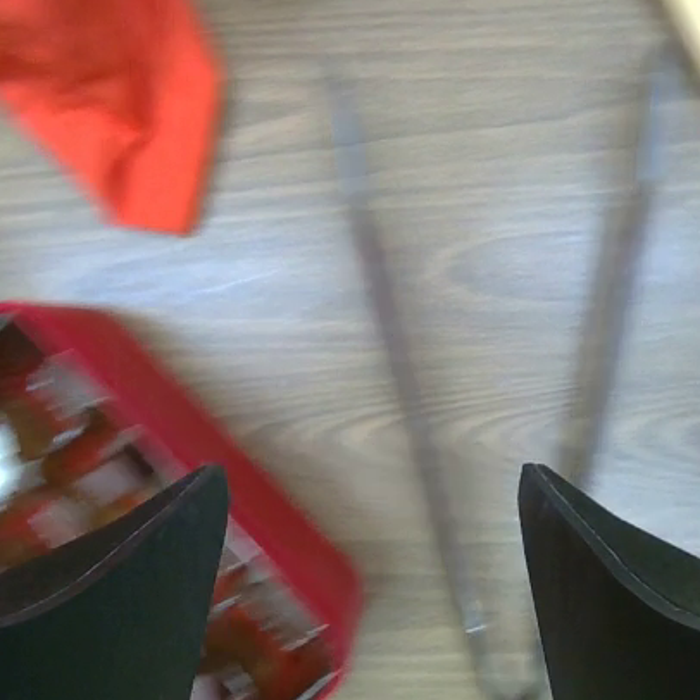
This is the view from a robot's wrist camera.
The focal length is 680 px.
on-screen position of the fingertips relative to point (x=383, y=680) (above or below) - above
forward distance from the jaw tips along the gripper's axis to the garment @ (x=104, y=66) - 16.3 centimetres
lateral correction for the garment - left
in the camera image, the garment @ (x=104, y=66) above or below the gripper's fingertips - above
